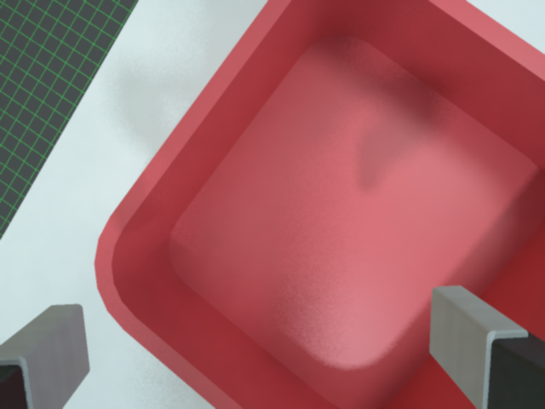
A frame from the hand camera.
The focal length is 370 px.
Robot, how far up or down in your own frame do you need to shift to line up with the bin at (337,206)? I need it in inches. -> Up 0.6 inches
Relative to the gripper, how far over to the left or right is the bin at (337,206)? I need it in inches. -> Right 1.7 inches
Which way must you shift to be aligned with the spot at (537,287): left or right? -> Right
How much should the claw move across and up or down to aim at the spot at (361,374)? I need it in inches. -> Right 2.2 inches, down 3.0 inches
